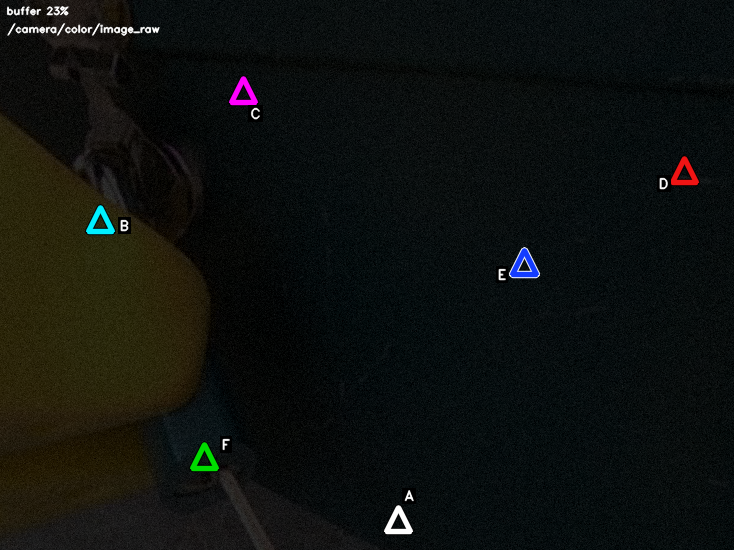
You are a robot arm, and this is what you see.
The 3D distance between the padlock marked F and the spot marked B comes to 2.6 centimeters.
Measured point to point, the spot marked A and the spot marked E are 4.0 centimeters apart.
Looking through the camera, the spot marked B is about 9.3 centimeters away.
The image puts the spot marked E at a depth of 8.0 centimeters.
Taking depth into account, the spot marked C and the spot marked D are 4.7 centimeters apart.
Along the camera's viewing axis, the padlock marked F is 9.5 centimeters out.
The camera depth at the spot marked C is 9.7 centimeters.
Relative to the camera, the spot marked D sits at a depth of 6.7 centimeters.
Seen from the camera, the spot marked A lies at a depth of 10.7 centimeters.
